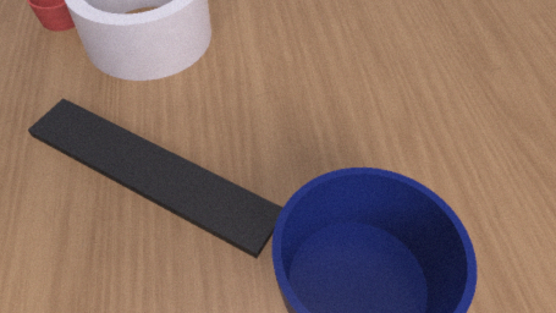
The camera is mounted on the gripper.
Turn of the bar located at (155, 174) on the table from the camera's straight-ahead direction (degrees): 62 deg
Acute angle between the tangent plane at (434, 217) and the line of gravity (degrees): 6 deg
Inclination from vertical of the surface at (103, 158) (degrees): 90 deg
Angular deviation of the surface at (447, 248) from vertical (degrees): 7 deg
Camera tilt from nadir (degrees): 37 deg
